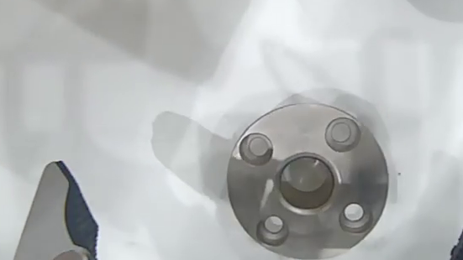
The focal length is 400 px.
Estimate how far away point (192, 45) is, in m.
0.15
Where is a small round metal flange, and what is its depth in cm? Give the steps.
Position in the image: (305, 192)
Edges: (227, 181), (387, 181)
Apparent size = 387 - 227 = 160 px
Real size: about 5.7 cm
Depth = focal length * real size / apparent size = 400 * 5.7 / 160 = 14.2 cm
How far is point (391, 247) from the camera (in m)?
0.16
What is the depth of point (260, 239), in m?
0.14
